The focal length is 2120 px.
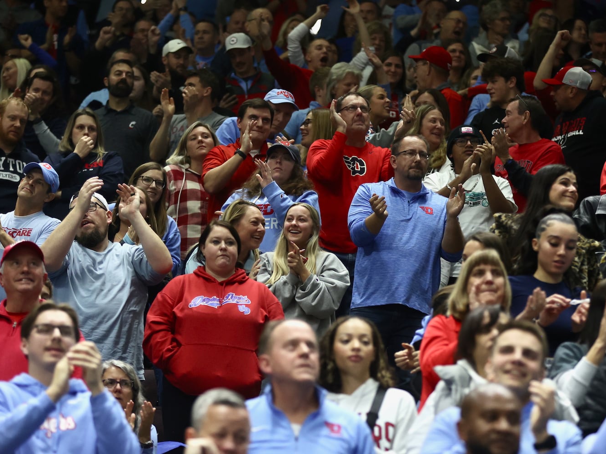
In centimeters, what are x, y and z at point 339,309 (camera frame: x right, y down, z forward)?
(24, 54, 1383)

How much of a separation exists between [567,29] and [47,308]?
38.9 ft

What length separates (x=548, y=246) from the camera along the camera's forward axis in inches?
424

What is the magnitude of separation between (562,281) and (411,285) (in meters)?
2.13

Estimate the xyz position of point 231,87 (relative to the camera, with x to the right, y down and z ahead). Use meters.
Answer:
(-0.66, -1.29, 19.47)

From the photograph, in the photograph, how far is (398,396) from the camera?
949 cm

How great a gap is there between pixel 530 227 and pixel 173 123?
25.4 feet

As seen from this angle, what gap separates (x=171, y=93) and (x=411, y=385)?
9352 mm

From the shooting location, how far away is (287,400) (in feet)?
28.3

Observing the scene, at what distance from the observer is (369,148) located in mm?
15376

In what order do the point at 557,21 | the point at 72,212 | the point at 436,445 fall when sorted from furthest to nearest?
the point at 557,21
the point at 72,212
the point at 436,445

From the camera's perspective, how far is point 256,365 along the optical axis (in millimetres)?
11593

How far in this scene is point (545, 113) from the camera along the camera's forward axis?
1531 cm

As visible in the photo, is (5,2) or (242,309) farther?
(5,2)

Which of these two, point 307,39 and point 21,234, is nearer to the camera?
point 21,234

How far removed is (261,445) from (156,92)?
38.5 ft

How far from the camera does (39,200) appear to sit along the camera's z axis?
1385cm

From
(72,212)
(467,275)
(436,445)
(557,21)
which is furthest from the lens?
(557,21)

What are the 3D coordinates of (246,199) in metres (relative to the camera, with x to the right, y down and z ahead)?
(-0.39, -0.19, 14.66)

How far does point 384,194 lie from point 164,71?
770 centimetres

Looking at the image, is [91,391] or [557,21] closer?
[91,391]

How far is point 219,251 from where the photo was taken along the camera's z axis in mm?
11945

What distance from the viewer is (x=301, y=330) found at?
869cm
